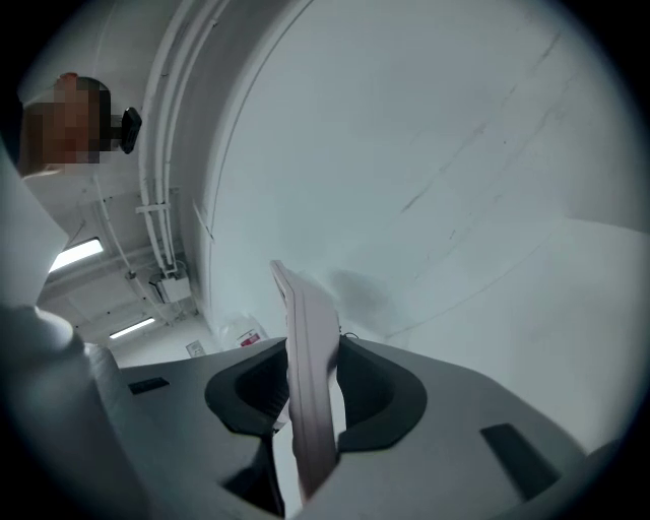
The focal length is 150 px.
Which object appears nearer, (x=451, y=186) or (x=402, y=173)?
(x=451, y=186)

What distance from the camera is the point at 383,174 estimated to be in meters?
0.385

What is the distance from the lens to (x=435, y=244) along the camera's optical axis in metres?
0.355

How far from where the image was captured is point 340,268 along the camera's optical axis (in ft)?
1.815

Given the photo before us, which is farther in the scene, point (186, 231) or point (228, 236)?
point (186, 231)

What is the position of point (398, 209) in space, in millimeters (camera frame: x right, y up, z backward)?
(206, 140, -390)

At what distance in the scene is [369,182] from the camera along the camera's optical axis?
0.415 meters

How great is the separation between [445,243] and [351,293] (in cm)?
34.3

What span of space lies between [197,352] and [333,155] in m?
5.330

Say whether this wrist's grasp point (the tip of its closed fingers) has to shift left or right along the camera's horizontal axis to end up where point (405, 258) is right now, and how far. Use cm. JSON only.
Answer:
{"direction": "right", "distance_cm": 24.2}

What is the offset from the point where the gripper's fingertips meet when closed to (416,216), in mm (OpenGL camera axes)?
(255, 169, -260)

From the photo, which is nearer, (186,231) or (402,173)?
(402,173)

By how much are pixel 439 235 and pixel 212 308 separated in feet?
10.105

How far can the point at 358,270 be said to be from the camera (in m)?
0.514

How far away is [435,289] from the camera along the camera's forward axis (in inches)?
14.95

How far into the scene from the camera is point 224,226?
107.5 centimetres

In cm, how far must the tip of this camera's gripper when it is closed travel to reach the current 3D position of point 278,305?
84.4

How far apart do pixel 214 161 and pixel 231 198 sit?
1.596 feet

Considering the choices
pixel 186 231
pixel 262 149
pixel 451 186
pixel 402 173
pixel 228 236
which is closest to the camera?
pixel 451 186

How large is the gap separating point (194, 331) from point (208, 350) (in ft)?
2.326

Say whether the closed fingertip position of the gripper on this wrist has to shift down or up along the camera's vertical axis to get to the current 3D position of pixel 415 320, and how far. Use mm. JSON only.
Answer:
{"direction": "down", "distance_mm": 140}

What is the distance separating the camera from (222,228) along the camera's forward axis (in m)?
1.106

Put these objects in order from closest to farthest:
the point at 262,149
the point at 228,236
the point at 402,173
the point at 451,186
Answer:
1. the point at 451,186
2. the point at 402,173
3. the point at 262,149
4. the point at 228,236

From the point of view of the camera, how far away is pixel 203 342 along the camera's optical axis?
3409 mm

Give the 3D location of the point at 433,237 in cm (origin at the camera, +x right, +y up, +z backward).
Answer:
(28.8, 6.1, -35.4)

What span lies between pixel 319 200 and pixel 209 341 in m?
5.107

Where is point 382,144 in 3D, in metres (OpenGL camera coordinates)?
(0.165, 0.327, -0.360)
